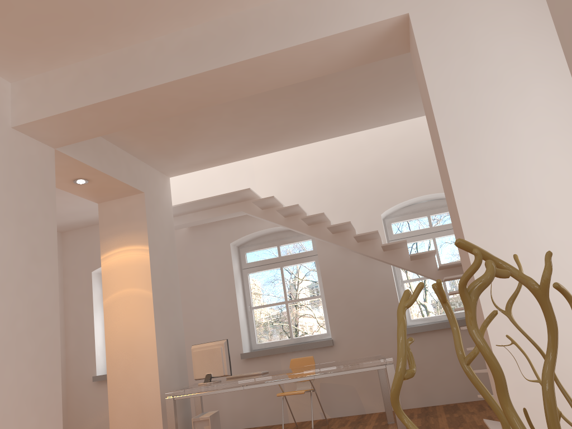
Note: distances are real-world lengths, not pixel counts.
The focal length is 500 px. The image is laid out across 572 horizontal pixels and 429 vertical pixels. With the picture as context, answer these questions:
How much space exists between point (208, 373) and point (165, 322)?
84 centimetres

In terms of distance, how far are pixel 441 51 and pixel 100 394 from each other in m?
6.92

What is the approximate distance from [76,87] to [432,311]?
681 centimetres

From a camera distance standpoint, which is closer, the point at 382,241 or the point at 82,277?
the point at 382,241

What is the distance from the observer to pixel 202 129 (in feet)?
17.7

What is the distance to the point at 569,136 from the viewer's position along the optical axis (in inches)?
113

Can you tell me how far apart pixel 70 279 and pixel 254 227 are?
324 cm

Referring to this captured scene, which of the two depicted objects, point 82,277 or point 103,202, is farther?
point 82,277

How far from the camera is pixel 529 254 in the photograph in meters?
2.78

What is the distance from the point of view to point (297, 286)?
9.26 metres

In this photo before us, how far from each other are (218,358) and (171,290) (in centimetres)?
120

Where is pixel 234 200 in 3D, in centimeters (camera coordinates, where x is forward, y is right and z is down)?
(678, -71, -19)

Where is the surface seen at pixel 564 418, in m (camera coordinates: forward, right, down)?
(0.88, 0.49, 0.36)

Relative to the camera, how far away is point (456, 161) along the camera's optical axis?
2995mm

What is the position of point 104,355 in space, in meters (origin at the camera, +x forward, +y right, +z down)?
(7.90, -2.90, 2.25)

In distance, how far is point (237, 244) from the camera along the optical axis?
25.3ft

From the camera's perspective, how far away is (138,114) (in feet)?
13.3

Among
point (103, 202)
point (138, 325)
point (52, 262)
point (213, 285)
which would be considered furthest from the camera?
point (213, 285)

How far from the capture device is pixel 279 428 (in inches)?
252

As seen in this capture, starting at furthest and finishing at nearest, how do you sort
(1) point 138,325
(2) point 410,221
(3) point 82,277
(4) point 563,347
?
(2) point 410,221 > (3) point 82,277 > (1) point 138,325 > (4) point 563,347

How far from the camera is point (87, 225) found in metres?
8.15

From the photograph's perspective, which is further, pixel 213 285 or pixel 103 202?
pixel 213 285

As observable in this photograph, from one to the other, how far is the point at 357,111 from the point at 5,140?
3.47 m
